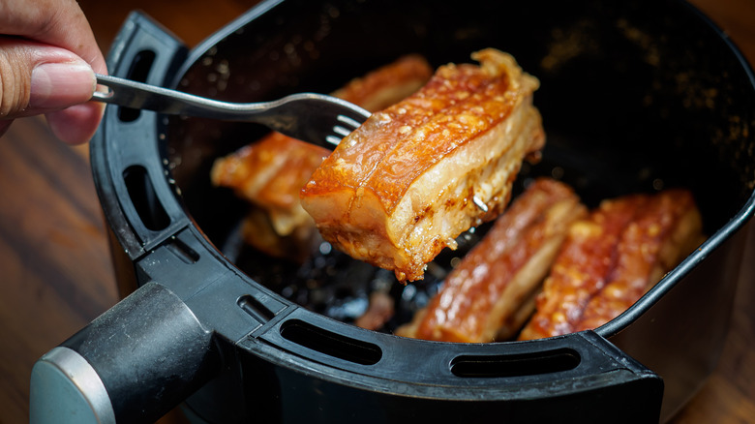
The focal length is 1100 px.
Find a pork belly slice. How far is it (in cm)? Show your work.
Location: (429, 166)
Endpoints: (334, 244), (535, 79)
Span in pixels = √((535 − 334)² + (244 − 79)²) = 260 px
Real span ≈ 9.8 cm
Distance = focal length × real span ÷ span in pixels = 1100 × 9.8 ÷ 260 = 41.5 cm
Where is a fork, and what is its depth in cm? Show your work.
Location: (273, 113)
Endpoints: (95, 92), (368, 117)
Span in pixels = √((368 − 95)² + (117 − 92)²) = 274 px
Real span ≈ 10.6 cm
Distance = focal length × real span ÷ span in pixels = 1100 × 10.6 ÷ 274 = 42.6 cm
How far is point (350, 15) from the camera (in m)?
0.566
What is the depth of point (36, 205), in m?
0.575
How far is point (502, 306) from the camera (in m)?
0.495
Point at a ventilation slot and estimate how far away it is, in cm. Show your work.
Location: (515, 364)
Endpoints: (451, 369), (579, 359)
Span in pixels = √((579 − 451)² + (369 − 359)²) = 128 px
Real span ≈ 4.4 cm
Distance = focal length × real span ÷ span in pixels = 1100 × 4.4 ÷ 128 = 37.8 cm
